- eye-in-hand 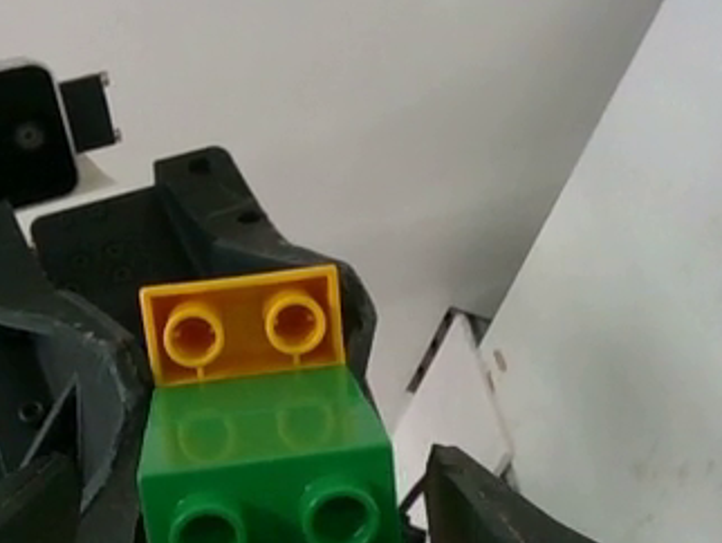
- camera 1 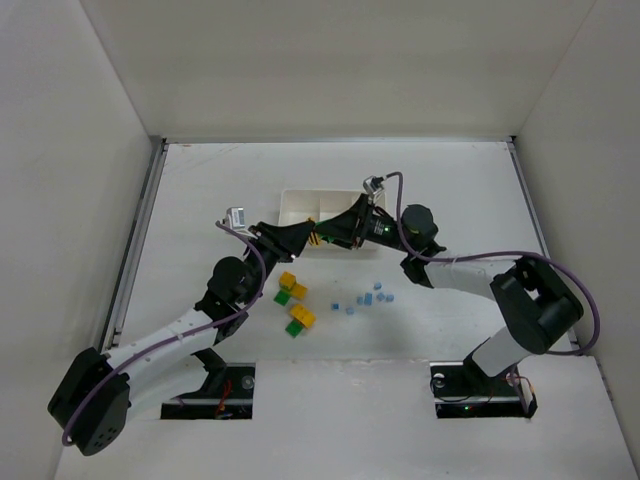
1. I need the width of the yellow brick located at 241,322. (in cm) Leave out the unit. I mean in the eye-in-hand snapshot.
1.6
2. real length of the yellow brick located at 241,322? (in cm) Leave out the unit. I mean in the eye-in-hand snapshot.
3.1
